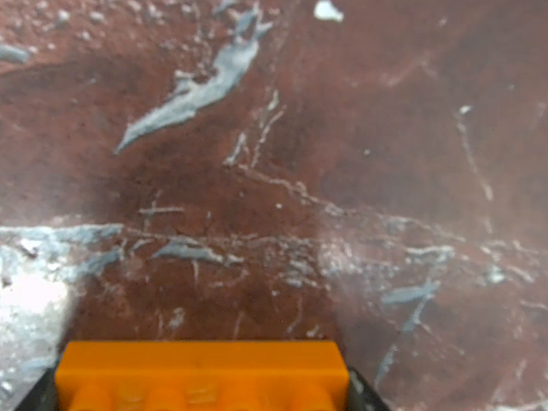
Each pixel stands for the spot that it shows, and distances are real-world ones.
Prompt: What is the distance between the spot at pixel (480, 164) and the spot at pixel (456, 224), measured point to point? Reply in plain English.
Response: ~1.3cm

Prompt: How far back from the lens is the spot at pixel (480, 164)? Reply in plain English.
Response: 9.3cm, roughly.

Prompt: If I'm looking through this camera, how far away is the spot at pixel (541, 9)? Reply in plain English.
Response: Its depth is about 8.4cm.

Prompt: quick q: the spot at pixel (344, 298) under 22cm from the cam?
Response: yes

Prompt: Tell me the distance between the camera and the spot at pixel (456, 224). Reply in plain English.
Response: 9.8cm from the camera.

Prompt: What distance separates the spot at pixel (458, 82) from the camera? Reply in plain English.
Response: Roughly 8.6cm.

Prompt: Can you estimate how far the spot at pixel (258, 178) is from the spot at pixel (431, 94)? Reply in plain English.
Response: Roughly 3.8cm in a straight line.

Prompt: depth of the spot at pixel (258, 178)
Reply in plain English.
Response: About 8.5cm.

